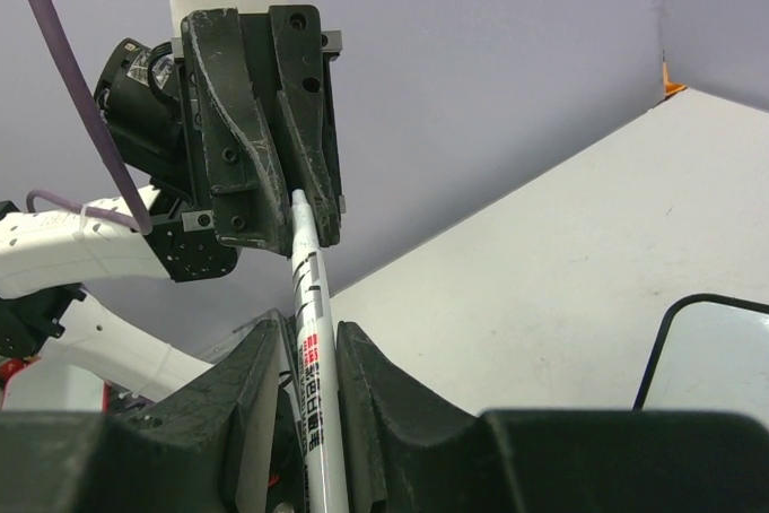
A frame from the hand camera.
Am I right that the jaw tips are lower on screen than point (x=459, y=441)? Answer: no
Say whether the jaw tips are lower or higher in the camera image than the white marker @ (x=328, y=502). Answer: higher
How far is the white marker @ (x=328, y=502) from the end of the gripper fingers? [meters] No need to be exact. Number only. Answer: 0.06
